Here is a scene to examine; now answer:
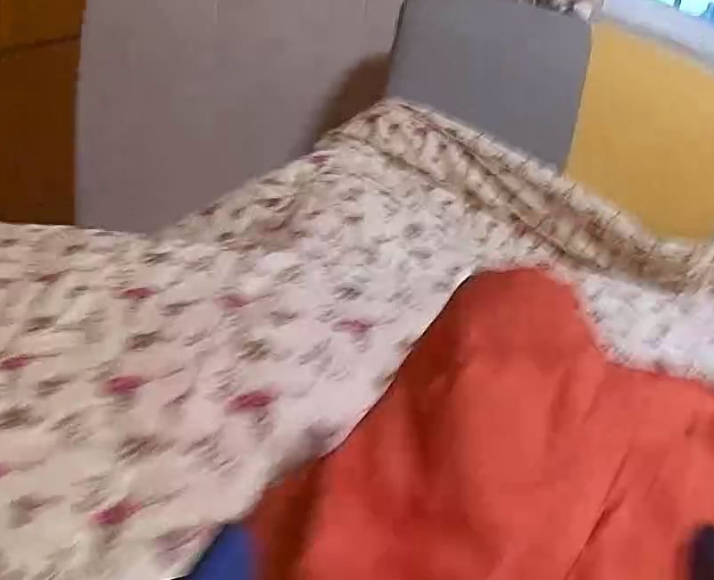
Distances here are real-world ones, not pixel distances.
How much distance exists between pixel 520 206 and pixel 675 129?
0.389 meters

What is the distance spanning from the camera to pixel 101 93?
57.13 inches

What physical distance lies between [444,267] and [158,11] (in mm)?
1203

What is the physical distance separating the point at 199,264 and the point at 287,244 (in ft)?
0.578

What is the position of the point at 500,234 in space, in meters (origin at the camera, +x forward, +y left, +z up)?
(1.032, -0.270, 0.110)

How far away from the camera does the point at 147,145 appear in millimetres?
1511

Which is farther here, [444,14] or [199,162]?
[199,162]

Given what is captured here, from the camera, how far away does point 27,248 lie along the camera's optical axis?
47.9cm

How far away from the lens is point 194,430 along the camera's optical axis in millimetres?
302

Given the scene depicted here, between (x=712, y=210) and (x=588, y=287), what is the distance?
1.868 feet

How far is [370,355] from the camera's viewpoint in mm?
399

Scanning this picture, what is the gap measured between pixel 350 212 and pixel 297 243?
0.096 m

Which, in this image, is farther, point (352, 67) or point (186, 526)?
point (352, 67)

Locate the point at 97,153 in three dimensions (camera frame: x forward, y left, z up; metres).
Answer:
(1.538, 0.810, 0.439)

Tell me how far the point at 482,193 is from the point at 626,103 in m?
0.362

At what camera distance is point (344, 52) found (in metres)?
1.323

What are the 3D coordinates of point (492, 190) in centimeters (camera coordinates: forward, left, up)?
(102.2, -25.0, 19.4)

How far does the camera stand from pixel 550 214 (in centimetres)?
100.3

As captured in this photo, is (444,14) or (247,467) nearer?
(247,467)

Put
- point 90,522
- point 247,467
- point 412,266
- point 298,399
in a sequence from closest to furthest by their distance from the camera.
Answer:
point 90,522, point 247,467, point 298,399, point 412,266

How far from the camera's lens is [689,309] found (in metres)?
0.735

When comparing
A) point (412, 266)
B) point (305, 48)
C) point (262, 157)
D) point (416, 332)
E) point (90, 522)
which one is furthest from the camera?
point (262, 157)

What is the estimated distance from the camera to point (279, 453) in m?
0.296
